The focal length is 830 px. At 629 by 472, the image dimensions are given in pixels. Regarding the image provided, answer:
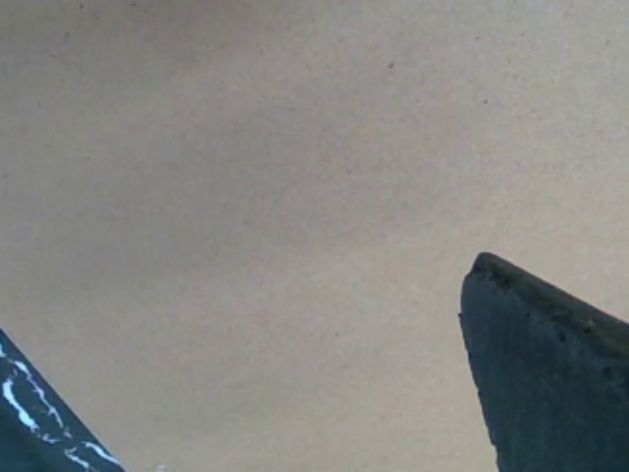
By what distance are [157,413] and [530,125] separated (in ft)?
0.53

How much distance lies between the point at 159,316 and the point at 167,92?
8.1cm

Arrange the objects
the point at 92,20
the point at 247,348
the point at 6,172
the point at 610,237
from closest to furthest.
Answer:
the point at 92,20, the point at 6,172, the point at 610,237, the point at 247,348

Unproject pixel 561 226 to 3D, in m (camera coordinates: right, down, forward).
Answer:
(0.072, -0.003, 0.252)

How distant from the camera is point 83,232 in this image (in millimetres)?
242

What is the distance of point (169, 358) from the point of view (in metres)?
0.28

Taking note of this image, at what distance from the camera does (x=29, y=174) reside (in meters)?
0.23

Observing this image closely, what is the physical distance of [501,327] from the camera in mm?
133

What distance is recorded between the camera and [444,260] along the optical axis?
0.26 meters

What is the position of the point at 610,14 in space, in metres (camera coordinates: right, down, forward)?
(0.074, -0.056, 0.211)

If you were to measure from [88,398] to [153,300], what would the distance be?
0.05 m

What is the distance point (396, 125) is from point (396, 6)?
3.4 centimetres

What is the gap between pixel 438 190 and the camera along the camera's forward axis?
0.24 m

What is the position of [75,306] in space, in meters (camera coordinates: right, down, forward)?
(-0.077, 0.022, 0.260)

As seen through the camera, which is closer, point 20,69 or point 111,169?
point 20,69

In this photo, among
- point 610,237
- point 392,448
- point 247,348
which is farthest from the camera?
point 392,448

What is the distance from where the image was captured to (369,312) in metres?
0.27

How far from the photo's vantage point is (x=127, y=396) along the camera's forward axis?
28.7 cm

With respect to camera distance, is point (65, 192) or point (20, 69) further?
point (65, 192)

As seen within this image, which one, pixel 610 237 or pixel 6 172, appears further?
pixel 610 237

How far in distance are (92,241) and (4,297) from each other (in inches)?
1.48

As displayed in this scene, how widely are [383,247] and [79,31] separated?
109 mm

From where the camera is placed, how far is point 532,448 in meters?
0.12
